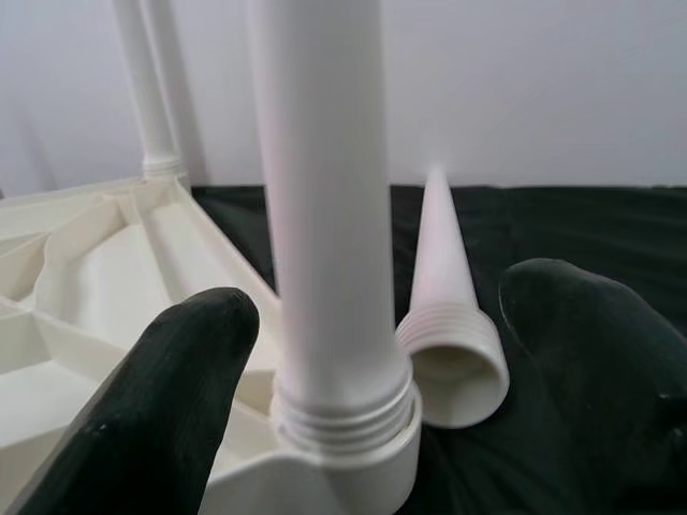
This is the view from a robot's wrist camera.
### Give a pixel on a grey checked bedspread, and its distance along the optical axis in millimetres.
I don't see the grey checked bedspread anywhere in the frame.

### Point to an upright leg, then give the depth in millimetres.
(323, 216), 119 mm

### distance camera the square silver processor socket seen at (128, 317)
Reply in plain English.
I can't tell, because I don't see any square silver processor socket.

